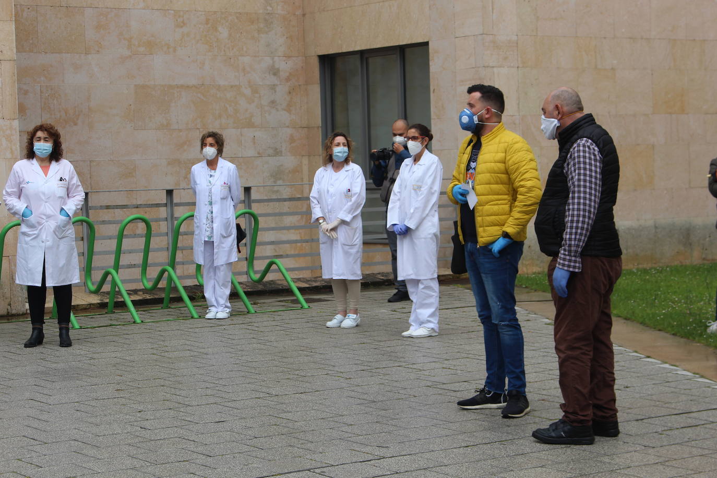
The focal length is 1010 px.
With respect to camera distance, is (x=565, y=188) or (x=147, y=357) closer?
(x=565, y=188)

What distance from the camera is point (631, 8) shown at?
47.9 feet

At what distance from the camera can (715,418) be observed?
20.6ft

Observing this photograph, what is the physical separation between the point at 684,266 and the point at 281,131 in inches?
263

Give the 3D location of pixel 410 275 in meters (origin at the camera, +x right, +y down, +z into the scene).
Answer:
(0.49, 0.35, 9.51)

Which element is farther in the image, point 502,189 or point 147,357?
point 147,357

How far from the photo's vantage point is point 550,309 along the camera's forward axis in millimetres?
11039

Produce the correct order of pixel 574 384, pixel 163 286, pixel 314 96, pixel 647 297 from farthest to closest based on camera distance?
pixel 314 96, pixel 163 286, pixel 647 297, pixel 574 384

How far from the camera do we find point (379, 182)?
39.9 feet

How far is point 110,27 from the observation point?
49.9ft

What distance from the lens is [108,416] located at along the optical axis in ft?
21.5

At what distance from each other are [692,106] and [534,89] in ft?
9.38

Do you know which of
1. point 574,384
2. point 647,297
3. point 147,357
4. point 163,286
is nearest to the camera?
point 574,384

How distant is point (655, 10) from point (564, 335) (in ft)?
33.9

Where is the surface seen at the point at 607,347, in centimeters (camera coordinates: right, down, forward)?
(145, 63, 588)

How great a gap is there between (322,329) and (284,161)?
6.99 metres

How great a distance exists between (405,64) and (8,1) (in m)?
6.36

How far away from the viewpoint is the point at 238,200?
11219mm

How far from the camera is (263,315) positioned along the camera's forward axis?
1116cm

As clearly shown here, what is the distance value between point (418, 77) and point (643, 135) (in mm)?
3456

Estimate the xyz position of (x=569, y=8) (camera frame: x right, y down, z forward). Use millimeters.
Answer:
(2947, -3223, 14125)

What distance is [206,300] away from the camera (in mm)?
11359

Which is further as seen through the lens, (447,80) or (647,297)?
(447,80)
